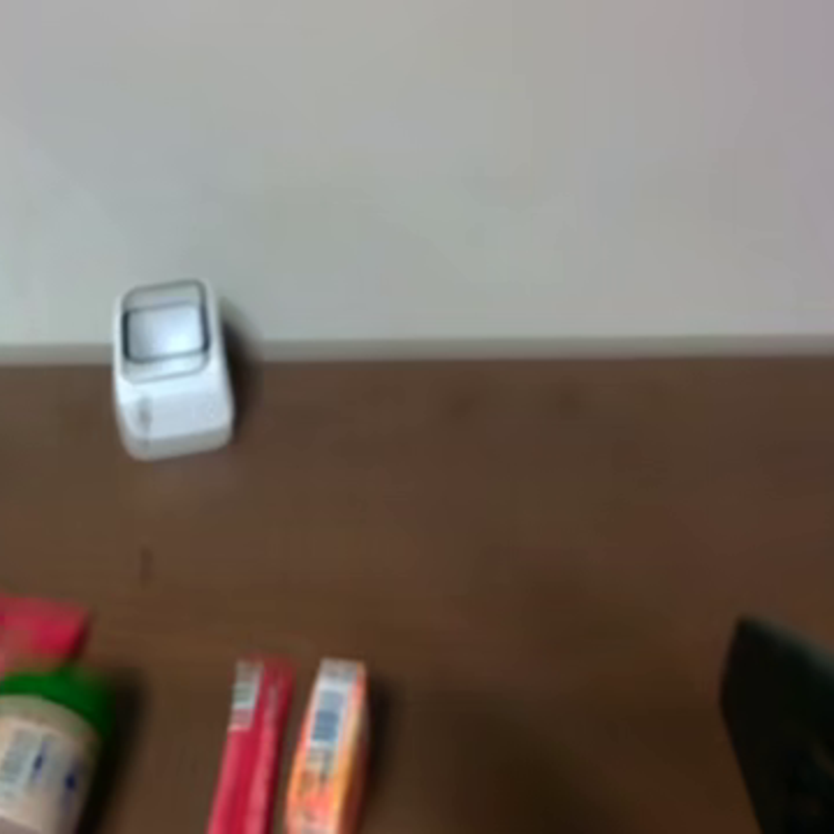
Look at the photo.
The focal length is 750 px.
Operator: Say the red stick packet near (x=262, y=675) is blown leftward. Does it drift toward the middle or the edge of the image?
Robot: the edge
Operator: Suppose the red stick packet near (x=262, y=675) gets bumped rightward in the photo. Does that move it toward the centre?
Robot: yes
